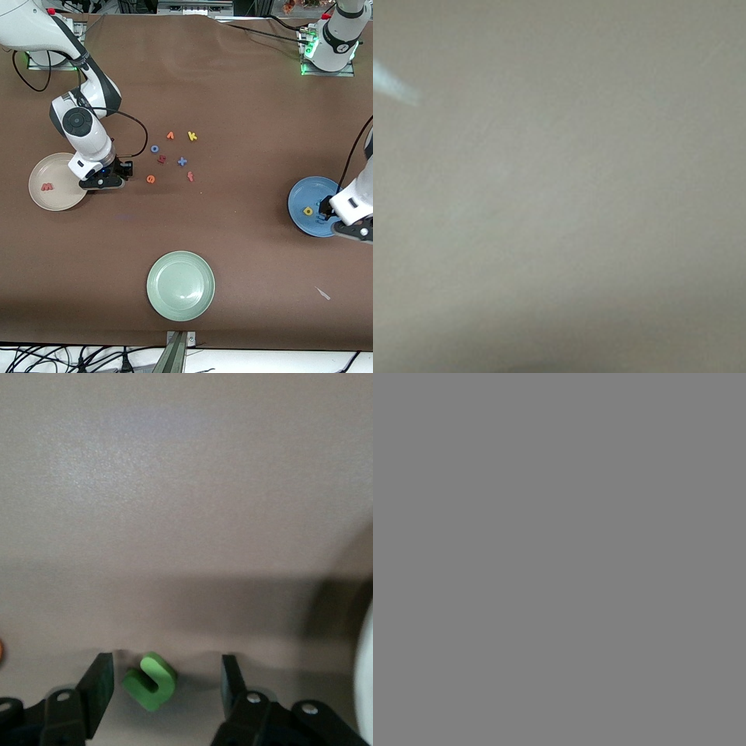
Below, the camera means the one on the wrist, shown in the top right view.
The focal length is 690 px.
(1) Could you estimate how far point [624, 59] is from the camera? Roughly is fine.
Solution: 37 cm from the camera.
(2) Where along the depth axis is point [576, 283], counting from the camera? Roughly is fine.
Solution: Maybe 36 cm.
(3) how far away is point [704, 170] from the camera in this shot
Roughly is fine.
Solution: It's roughly 37 cm from the lens.
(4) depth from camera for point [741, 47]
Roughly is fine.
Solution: Close to 38 cm.
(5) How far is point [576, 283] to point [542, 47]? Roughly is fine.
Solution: Straight line: 12 cm.
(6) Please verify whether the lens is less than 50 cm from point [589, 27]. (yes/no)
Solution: yes
